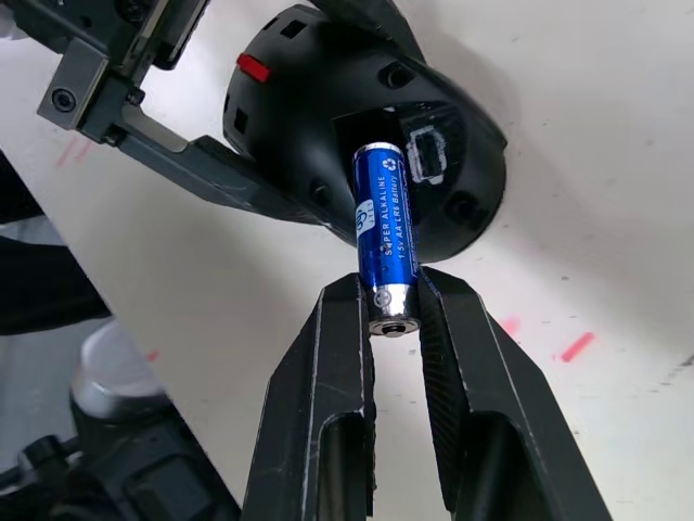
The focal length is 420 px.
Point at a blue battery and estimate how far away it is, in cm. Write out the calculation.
Location: (385, 223)
Endpoints: (356, 242), (414, 237)
Span in pixels = √((414 - 356)² + (242 - 237)²) = 58 px
True span ≈ 1.4 cm
Distance from the camera = focal length · true span / span in pixels = 420 · 1.4 / 58 = 10.1 cm
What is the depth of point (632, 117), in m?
0.117
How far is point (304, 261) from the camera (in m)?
0.160
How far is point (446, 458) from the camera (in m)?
0.068
